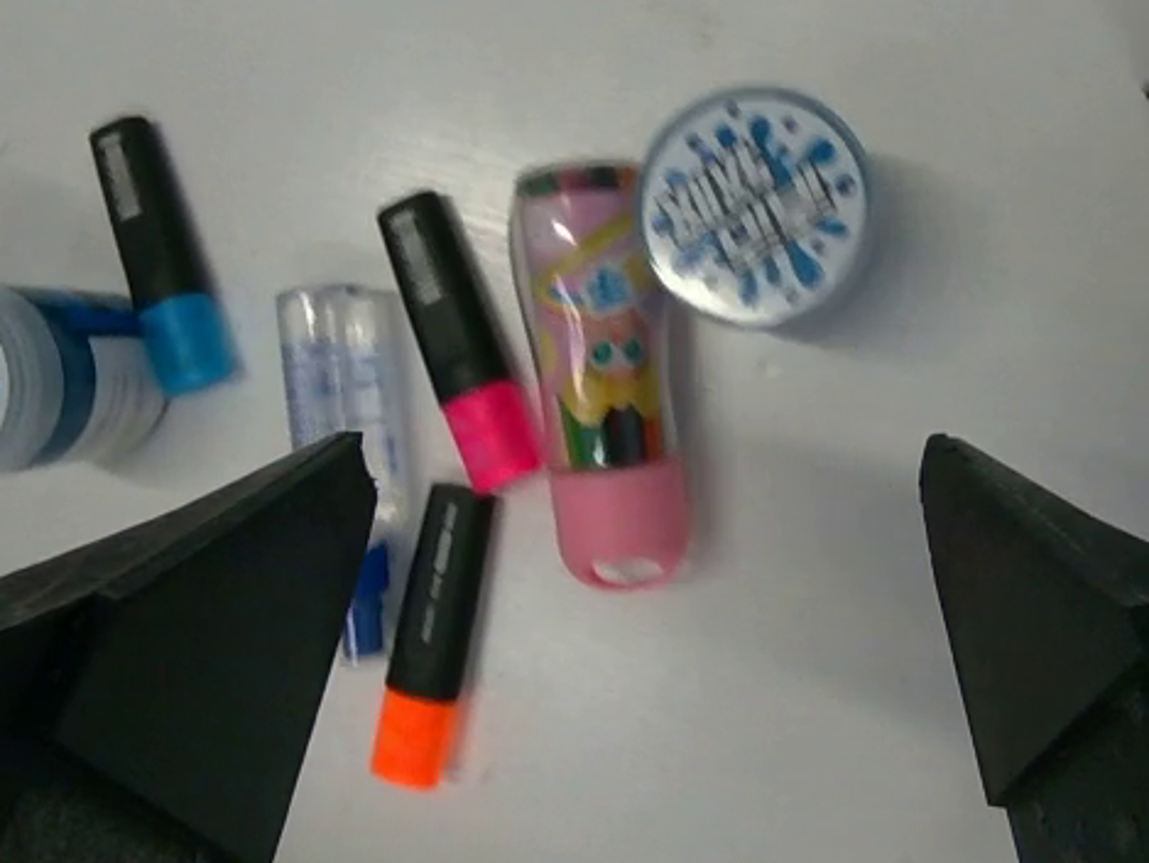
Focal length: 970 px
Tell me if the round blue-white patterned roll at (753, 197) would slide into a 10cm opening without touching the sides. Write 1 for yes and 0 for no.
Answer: 1
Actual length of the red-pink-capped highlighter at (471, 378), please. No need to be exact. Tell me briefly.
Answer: 10cm, roughly.
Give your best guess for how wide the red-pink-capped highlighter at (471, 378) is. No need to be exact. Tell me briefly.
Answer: Approximately 3cm.
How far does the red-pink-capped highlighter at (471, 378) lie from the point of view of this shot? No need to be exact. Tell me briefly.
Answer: The camera is 32cm from the red-pink-capped highlighter at (471, 378).
